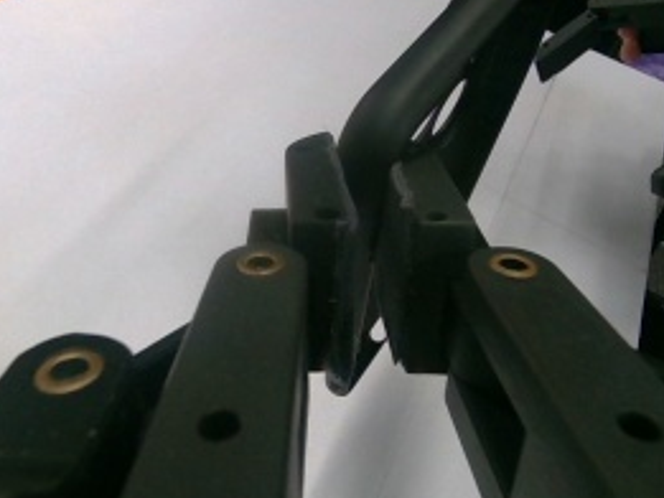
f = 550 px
point (634, 318) vs point (64, 285) nearer ... Point (64, 285)
relative depth point (230, 194) wrt point (632, 471) ... 29.2 centimeters
camera-to-point (52, 369) distance ... 6.4 centimeters
measured depth of point (6, 428) ... 5.6 centimeters
point (634, 318)–point (52, 369) distance ... 37.3 centimeters
